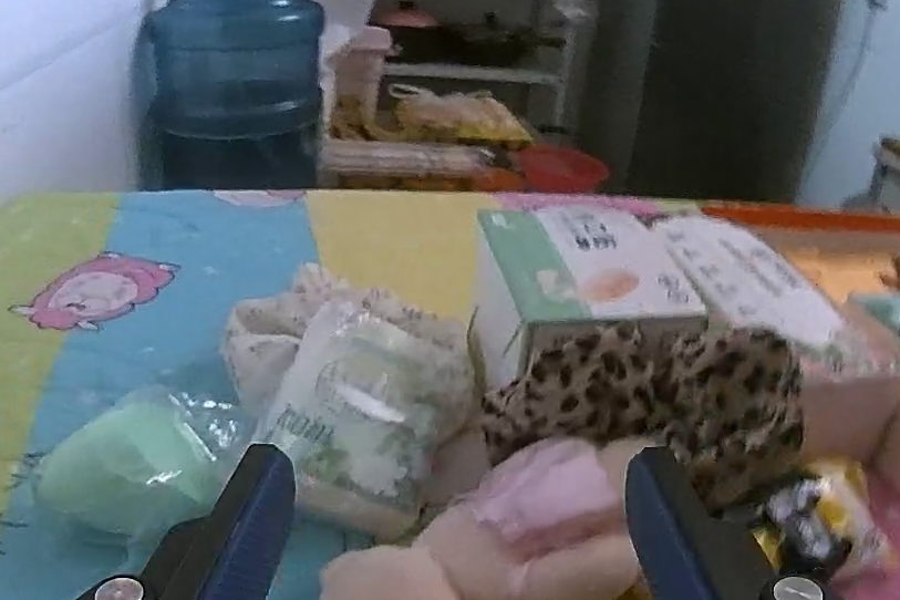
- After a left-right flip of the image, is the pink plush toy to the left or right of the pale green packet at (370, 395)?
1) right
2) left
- 2) left
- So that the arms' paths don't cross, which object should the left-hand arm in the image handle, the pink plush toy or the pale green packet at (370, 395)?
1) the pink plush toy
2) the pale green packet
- 2) the pale green packet
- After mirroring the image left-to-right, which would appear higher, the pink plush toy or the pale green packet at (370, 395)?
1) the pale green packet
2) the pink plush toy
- 1) the pale green packet
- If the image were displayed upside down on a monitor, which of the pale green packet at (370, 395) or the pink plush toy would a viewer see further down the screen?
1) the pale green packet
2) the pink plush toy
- 1) the pale green packet
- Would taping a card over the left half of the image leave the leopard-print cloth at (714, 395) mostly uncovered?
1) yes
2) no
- 1) yes
